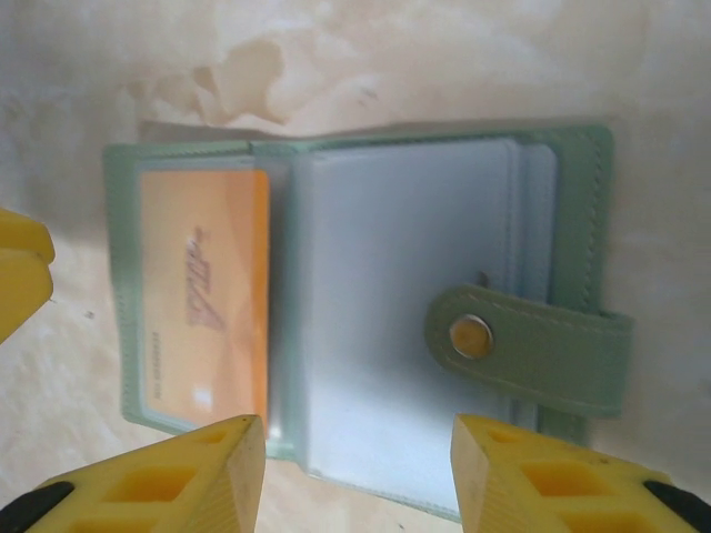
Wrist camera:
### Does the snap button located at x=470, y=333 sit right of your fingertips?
Yes

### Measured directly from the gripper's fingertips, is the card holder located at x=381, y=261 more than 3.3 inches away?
No

